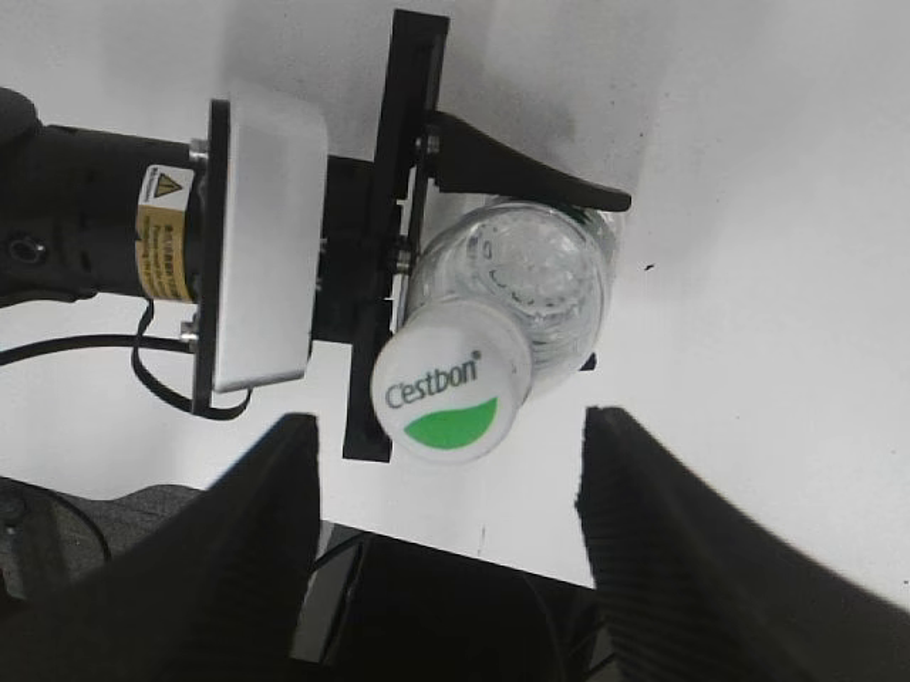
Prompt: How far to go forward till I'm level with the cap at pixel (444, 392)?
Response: 2.3 cm

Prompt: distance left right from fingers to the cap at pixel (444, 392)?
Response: 0.1 cm to the left

